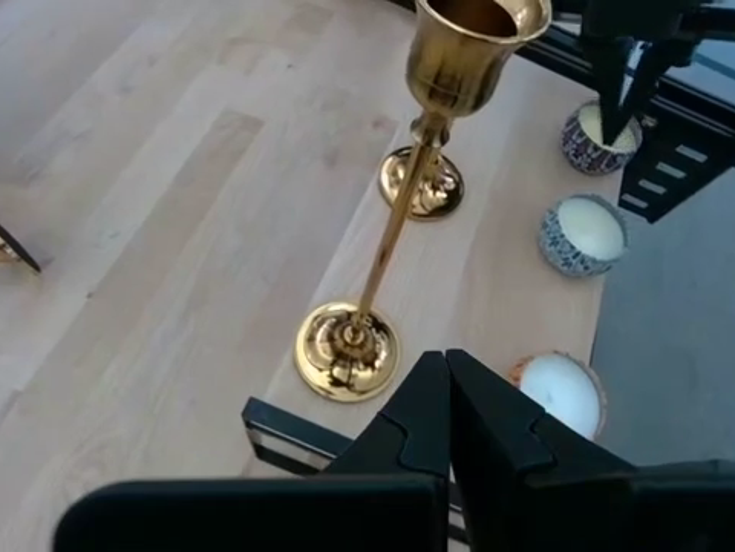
[request] At what distance from the camera does the spot at pixel x=591, y=117 appear, in millimetres?
[reply] 414 millimeters
[request] For this image, determine the depth of the spot at pixel x=680, y=377. Use millimetres.
[reply] 1459 millimeters
[request] Which is nearer to the camera, would you say: the spot at pixel x=253, y=328 or the spot at pixel x=417, y=290?
[reply] the spot at pixel x=417, y=290
[request] Find the distance between the spot at pixel x=591, y=117 and the spot at pixel x=253, y=328. Use millimetres.
[reply] 354 millimeters
[request] Depth of the spot at pixel x=665, y=434 from the viewer, in millimetres?
[reply] 1365 millimeters
[request] Say whether the spot at pixel x=578, y=266 is located less than 680 millimeters from the camera that shot this. Return a boolean.
[reply] true
